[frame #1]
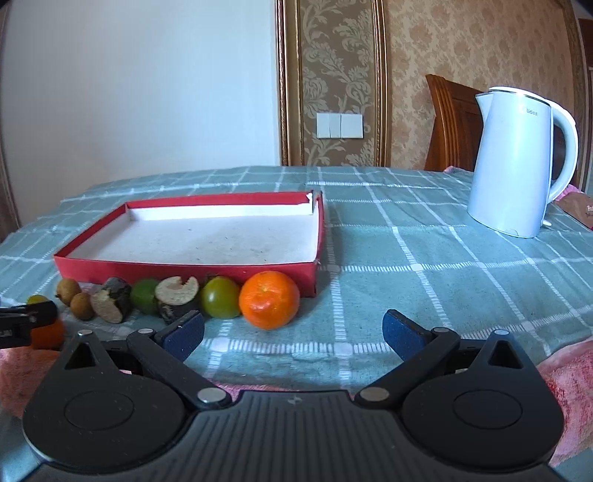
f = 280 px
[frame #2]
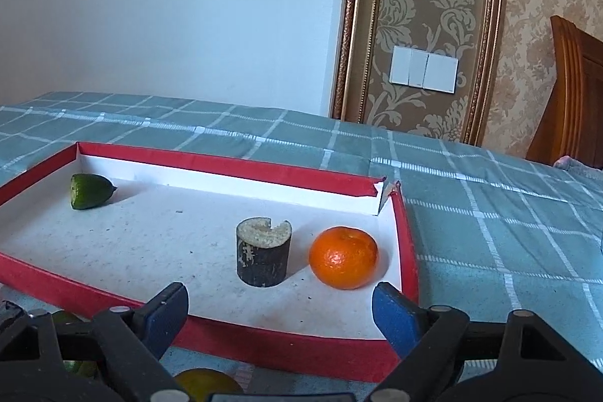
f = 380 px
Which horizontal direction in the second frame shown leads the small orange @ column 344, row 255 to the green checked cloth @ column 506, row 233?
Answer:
right
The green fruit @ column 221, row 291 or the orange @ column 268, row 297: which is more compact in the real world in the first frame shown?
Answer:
green fruit
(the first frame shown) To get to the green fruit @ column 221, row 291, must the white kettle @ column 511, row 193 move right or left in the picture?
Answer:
left
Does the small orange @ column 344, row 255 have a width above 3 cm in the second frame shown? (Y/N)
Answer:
Y
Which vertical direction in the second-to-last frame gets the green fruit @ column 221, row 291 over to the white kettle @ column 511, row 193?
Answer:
up
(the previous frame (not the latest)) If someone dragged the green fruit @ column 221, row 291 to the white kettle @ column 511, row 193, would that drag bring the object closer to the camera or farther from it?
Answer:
farther
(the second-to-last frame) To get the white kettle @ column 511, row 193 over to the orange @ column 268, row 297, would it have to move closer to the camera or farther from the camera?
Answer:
closer
